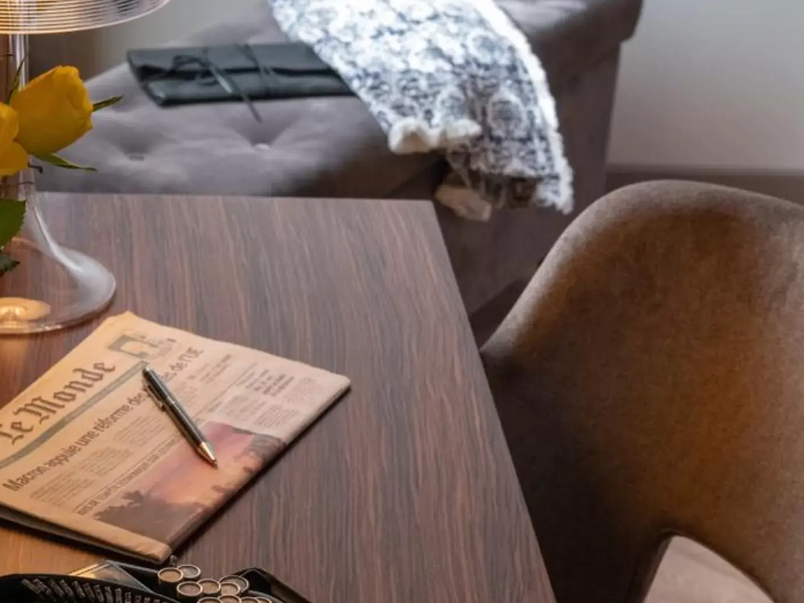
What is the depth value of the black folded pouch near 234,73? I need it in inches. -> 135.0 inches.
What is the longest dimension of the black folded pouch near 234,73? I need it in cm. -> 28.0 centimetres.
